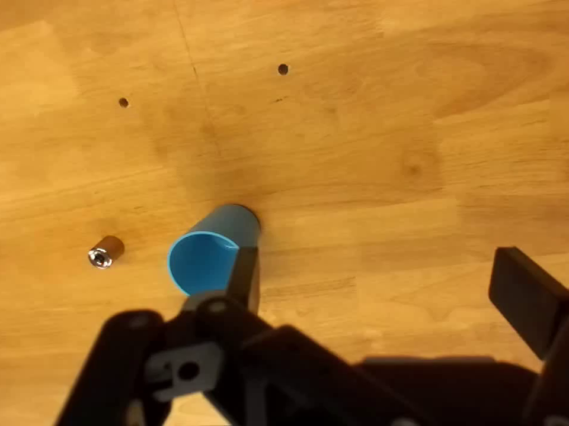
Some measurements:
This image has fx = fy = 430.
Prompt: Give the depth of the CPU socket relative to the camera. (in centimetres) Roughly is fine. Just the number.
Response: no CPU socket in view

Prompt: what is distance between point (426, 380) and point (290, 318)
(in centimetres) Roughly is fine. Just the number.
Response: 42

Prompt: Please tell me the depth of point (283, 262) as seen from the camera. (in centimetres) Roughly is fine. Just the number.
Response: 47

